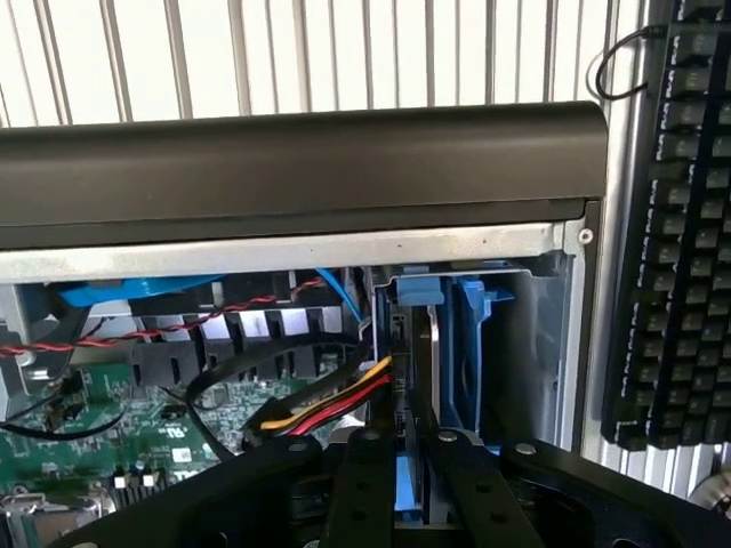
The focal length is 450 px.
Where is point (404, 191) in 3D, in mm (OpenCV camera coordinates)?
(13, -28, 142)

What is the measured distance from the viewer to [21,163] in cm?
13.8

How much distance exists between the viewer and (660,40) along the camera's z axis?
0.280m

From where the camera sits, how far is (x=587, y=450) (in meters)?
0.370

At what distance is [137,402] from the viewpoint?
1.068 feet

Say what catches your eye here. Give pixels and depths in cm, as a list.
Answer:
- keyboard [673,228]: 28.6 cm
- disk [424,354]: 17.8 cm

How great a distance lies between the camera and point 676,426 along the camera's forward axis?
0.329 meters

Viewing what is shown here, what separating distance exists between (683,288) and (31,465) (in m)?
0.488

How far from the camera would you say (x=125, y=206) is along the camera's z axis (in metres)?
0.140

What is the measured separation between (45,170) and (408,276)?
0.123 metres

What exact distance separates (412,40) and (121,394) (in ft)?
1.048

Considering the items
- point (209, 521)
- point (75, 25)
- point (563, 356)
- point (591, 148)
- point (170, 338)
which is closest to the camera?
point (209, 521)

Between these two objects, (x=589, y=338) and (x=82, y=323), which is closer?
(x=589, y=338)

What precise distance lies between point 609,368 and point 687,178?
0.475 ft

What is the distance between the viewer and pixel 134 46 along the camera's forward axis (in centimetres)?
28.8

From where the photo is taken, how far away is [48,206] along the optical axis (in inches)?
5.51

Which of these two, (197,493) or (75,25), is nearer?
(197,493)

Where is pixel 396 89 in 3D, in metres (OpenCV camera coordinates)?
(0.021, -0.127, 0.299)
